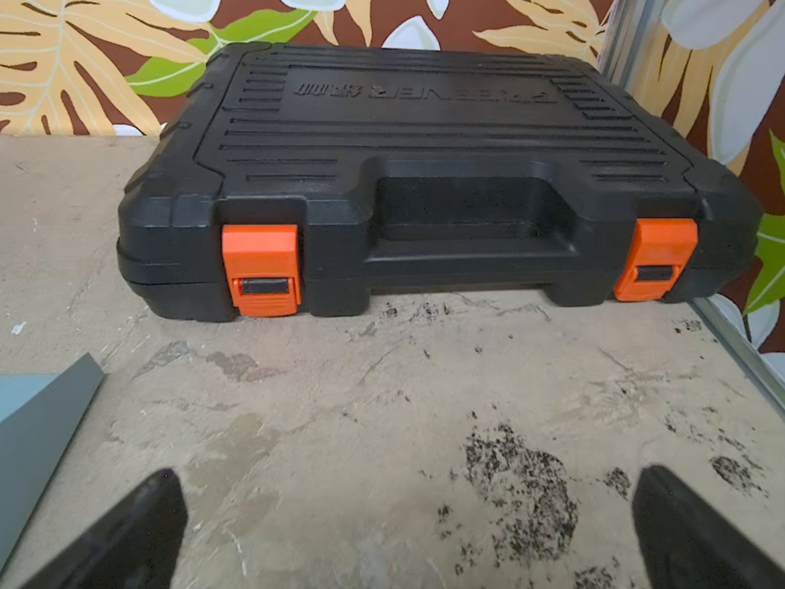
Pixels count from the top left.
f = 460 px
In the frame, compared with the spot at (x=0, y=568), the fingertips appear higher.
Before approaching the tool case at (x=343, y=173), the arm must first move 37mm to the left and 1mm up.
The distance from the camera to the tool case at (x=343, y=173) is 253mm.
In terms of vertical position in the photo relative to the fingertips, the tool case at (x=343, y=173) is further up.
